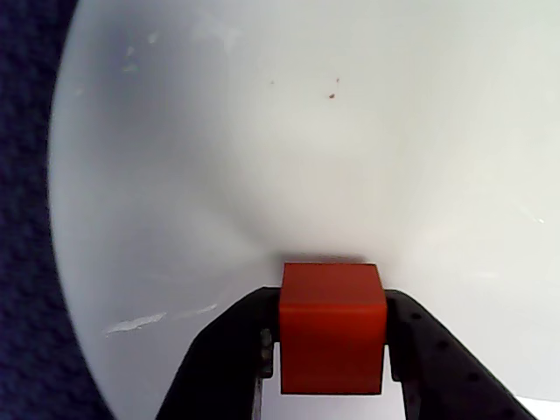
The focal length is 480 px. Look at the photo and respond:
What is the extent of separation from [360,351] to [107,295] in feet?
0.25

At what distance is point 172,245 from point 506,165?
0.08 metres

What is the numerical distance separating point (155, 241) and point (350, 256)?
0.05 metres

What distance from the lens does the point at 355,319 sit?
0.309 feet

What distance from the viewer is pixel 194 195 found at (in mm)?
115

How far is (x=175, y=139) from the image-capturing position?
0.11 meters

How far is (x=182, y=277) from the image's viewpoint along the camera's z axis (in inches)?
4.76

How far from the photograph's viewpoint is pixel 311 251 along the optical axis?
117 millimetres

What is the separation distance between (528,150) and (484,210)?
0.02 m

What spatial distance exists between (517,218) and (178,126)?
0.277 ft

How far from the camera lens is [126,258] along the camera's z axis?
0.12m

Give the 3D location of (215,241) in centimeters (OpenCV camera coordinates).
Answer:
(-2.5, 0.9, 11.8)

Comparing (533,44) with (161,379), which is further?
(161,379)

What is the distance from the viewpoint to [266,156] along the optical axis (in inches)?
4.43

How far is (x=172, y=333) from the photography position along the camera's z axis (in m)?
0.13

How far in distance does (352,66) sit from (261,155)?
0.03 meters

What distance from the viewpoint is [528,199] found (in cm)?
10.5

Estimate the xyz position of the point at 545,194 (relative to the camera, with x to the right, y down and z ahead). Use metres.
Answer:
(0.055, -0.003, 0.104)

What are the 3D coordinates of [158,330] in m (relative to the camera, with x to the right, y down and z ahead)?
(-0.044, 0.035, 0.126)
